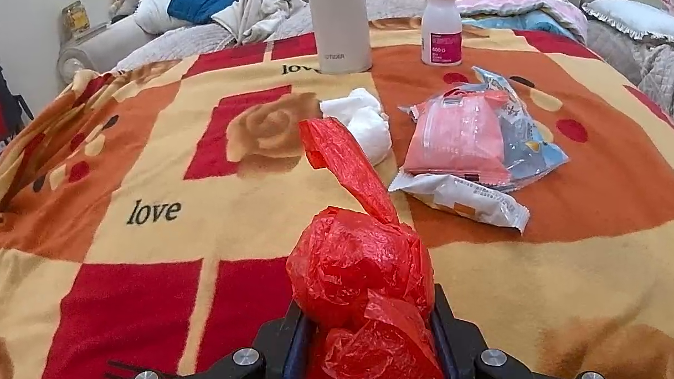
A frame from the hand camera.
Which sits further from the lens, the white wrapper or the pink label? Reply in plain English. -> Looks like the pink label.
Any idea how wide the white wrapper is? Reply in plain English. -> The white wrapper: about 2.2 centimetres.
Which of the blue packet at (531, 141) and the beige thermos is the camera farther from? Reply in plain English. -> That would be the beige thermos.
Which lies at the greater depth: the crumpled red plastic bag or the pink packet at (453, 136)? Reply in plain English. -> I'd go with the pink packet.
